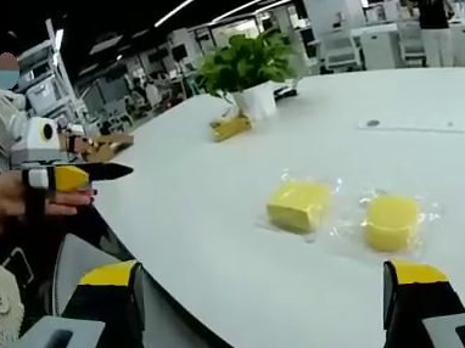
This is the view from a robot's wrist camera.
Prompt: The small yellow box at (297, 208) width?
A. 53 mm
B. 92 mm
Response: B.

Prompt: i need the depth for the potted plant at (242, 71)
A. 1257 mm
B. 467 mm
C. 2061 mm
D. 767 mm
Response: D.

